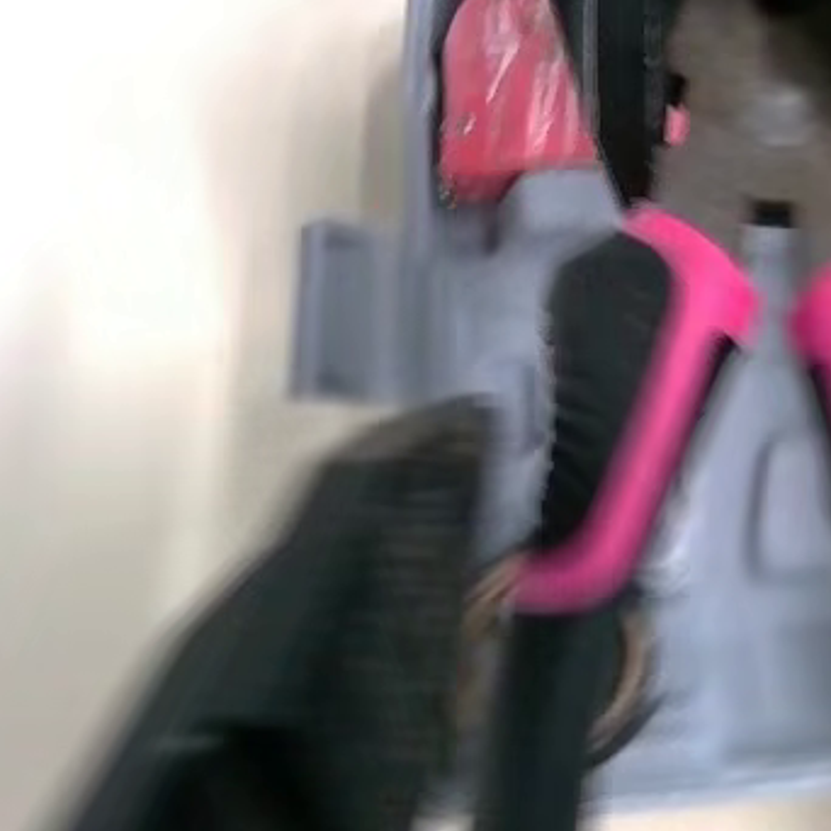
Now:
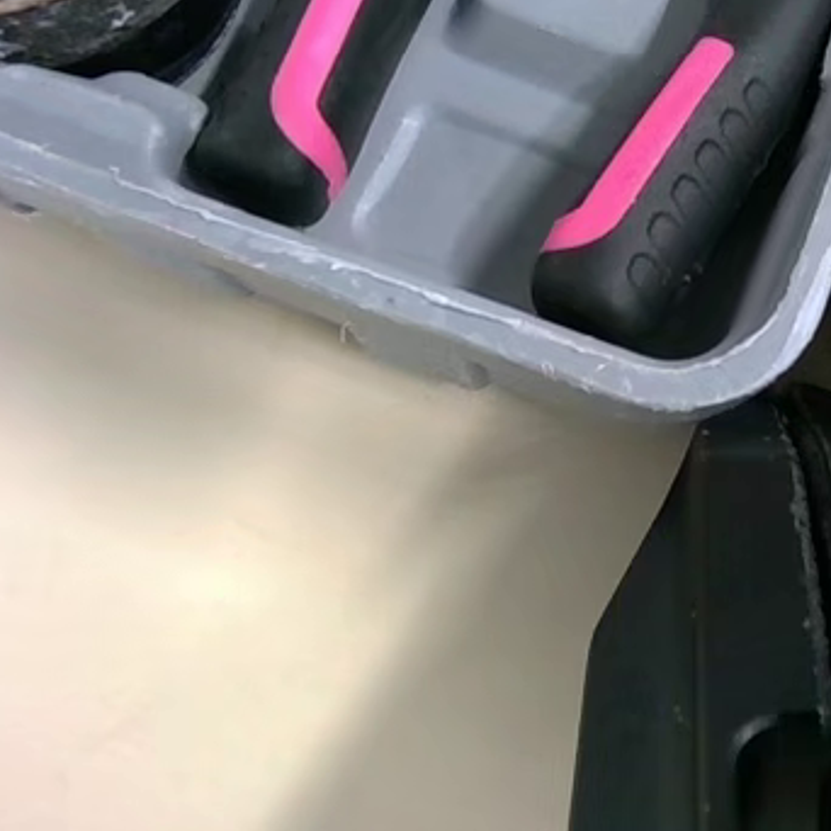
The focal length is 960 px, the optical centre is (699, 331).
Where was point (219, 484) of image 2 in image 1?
out of view
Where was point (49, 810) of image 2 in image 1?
out of view
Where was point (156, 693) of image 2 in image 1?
out of view
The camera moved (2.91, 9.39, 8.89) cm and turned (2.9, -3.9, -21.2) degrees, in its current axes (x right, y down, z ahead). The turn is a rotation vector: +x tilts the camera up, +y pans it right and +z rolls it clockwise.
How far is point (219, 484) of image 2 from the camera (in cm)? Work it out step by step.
Match in image 1: out of view, so can't triangulate
Depth by eye ≈ 9.1 cm
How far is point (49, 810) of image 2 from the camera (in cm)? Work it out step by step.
Match in image 1: out of view, so can't triangulate
Depth by eye ≈ 8.1 cm
